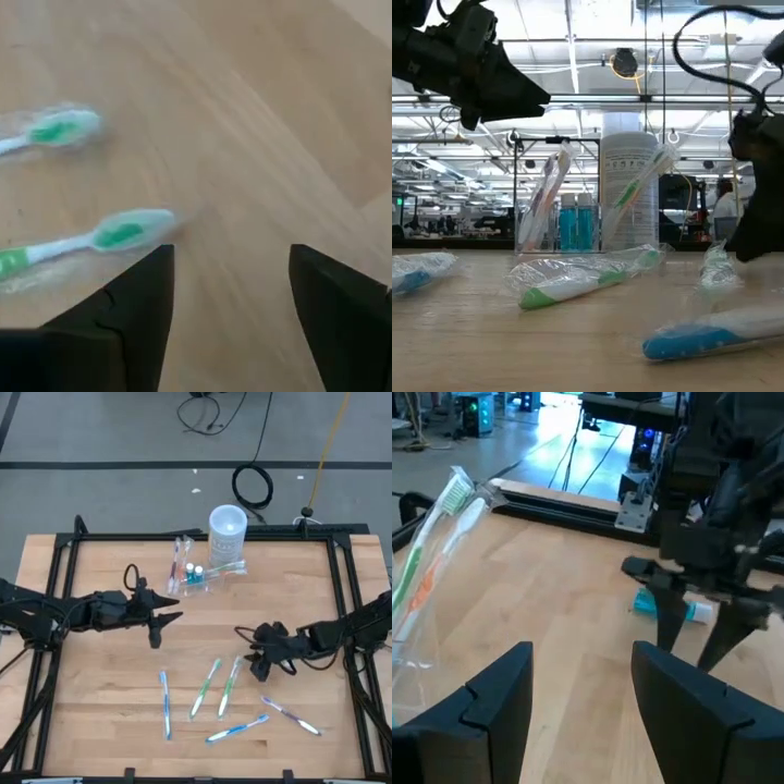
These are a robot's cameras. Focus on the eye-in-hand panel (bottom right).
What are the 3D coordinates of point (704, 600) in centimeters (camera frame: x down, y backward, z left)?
(1.6, -47.8, -14.9)

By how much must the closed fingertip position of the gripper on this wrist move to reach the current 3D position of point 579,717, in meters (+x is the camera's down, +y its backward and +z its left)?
(0.091, -0.191, 0.005)

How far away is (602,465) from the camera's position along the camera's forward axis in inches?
151.57

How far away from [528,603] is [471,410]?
4.52m

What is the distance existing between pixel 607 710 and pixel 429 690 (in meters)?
0.16

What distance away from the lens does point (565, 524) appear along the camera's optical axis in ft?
2.00

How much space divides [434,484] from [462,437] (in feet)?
5.28

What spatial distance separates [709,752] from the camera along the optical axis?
6.7 cm

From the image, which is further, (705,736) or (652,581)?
(652,581)

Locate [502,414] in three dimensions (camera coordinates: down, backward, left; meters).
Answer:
(-2.608, -5.183, 1.289)

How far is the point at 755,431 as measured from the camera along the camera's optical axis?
0.999 feet

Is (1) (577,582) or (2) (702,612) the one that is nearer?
(2) (702,612)

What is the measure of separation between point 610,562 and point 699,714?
0.47 meters

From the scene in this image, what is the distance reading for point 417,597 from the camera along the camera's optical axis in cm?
27.0

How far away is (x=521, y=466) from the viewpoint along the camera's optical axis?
11.595 ft

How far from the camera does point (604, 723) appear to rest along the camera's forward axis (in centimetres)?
30.1

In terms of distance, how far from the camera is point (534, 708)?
30.1cm

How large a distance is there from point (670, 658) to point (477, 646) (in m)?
0.29

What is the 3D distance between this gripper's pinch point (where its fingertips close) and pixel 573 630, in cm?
28.5

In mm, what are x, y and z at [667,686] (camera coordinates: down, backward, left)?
(22, -82, -18)

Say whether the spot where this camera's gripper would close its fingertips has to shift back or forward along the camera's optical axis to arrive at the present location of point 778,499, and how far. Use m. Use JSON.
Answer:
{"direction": "forward", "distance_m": 0.150}

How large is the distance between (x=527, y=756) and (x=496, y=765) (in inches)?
8.87

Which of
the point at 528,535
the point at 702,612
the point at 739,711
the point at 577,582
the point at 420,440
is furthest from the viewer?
the point at 420,440

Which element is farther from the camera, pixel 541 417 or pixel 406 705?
pixel 541 417

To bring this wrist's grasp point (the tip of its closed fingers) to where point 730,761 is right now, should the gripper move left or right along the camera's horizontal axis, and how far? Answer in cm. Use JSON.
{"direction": "right", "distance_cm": 2.6}

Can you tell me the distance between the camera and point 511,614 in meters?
0.40

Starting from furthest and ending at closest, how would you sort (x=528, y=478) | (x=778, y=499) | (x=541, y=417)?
1. (x=541, y=417)
2. (x=528, y=478)
3. (x=778, y=499)
